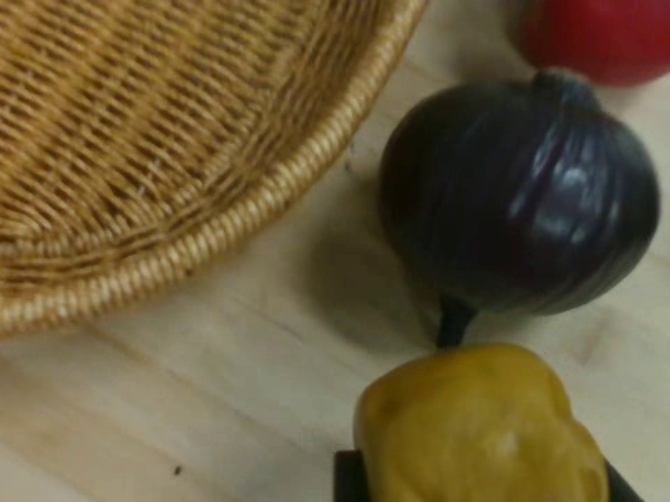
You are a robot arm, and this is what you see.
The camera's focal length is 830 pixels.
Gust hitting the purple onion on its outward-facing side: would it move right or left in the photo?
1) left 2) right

1

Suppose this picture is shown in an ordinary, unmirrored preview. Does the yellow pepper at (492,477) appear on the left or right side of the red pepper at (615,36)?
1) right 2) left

2

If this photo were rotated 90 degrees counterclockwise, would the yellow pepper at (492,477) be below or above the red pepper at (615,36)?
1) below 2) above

1

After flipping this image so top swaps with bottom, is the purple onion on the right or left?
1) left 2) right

2

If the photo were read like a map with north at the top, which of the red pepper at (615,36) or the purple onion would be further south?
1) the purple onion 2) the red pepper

1

